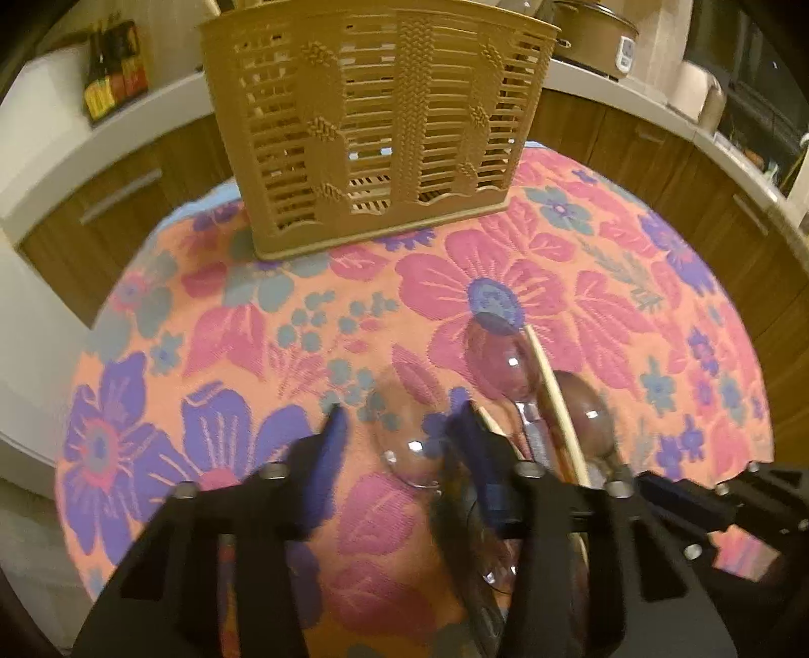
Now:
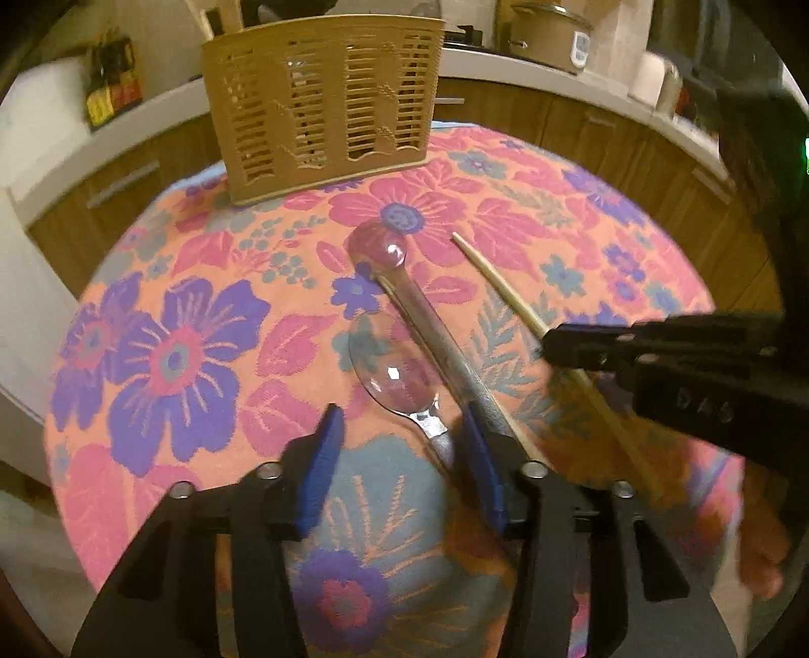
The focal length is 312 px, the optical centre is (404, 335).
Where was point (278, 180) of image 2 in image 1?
[322, 229]
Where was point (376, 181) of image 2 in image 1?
[452, 235]
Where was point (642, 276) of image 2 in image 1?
[716, 367]
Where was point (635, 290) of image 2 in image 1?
[711, 390]
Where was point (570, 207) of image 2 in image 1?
[656, 277]
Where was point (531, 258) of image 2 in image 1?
[632, 366]
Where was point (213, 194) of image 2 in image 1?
[230, 230]
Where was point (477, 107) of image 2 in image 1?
hidden
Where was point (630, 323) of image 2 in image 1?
[706, 434]
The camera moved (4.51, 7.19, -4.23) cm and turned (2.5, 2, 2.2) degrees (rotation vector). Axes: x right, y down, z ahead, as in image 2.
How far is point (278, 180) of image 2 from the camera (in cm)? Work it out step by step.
Same point in image 1: (322, 229)
Lens distortion: too large to triangulate
Depth ~ 21.2 cm
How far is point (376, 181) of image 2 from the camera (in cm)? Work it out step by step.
Same point in image 1: (452, 235)
Lens distortion: too large to triangulate
Depth ~ 23.7 cm
